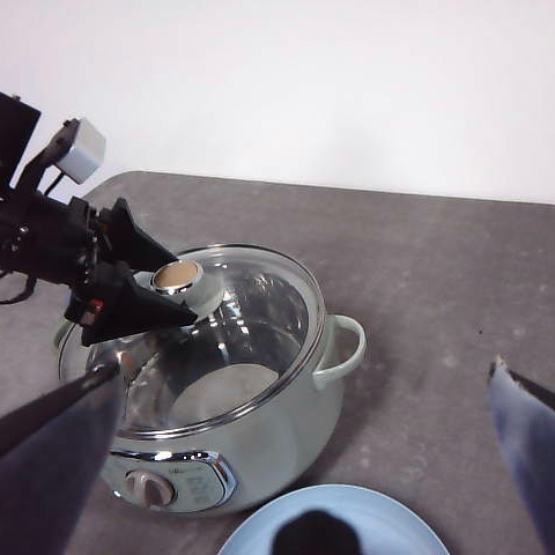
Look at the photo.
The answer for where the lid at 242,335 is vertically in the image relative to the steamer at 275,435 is up.
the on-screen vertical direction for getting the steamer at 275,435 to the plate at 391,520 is down
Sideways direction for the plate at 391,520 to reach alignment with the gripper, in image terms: left.
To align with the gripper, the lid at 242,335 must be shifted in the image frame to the right.
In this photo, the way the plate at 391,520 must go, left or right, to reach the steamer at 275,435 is left.
